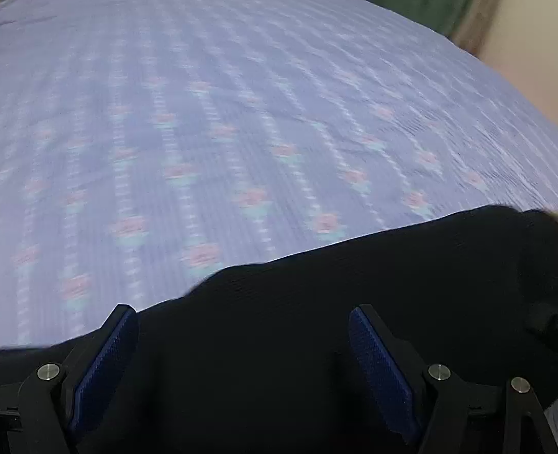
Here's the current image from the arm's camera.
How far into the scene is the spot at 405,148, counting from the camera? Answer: 30.8cm
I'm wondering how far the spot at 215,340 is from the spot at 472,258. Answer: 18.1cm
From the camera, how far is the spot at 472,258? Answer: 19.6cm
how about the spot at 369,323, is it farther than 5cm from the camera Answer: Yes
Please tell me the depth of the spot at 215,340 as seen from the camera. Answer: 14.3cm
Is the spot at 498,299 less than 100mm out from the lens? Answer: No
